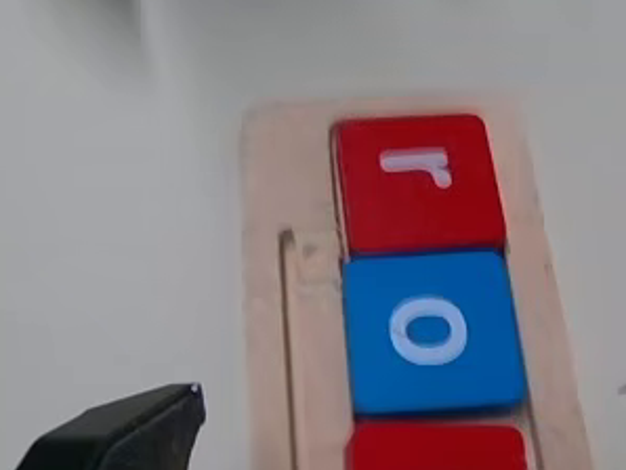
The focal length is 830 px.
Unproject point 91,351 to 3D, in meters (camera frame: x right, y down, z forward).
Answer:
(-0.042, 0.022, 0.161)

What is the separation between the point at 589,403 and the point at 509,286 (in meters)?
0.03

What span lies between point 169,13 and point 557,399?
123 millimetres

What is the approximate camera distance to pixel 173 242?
0.17 m

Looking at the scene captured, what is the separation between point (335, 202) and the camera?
0.543 feet

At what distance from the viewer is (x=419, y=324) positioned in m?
0.15

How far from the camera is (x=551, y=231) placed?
0.554ft

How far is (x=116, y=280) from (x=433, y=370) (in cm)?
6.6

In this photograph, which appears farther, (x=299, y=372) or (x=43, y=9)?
(x=43, y=9)

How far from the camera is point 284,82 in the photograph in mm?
189

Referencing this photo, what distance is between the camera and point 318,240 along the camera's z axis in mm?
162

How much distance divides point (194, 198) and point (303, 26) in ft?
0.16

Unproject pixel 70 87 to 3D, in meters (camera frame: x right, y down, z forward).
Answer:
(-0.052, -0.032, 0.191)

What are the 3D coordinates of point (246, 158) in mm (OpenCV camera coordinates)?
(-13, -15, 172)

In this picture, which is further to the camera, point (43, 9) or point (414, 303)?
point (43, 9)

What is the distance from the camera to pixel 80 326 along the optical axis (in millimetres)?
164

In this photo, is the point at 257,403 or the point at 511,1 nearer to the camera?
the point at 257,403

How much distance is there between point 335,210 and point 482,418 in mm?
50

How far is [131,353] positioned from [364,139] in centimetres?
6.1

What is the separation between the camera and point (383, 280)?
15.2 cm

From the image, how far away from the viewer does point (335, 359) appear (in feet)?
0.49
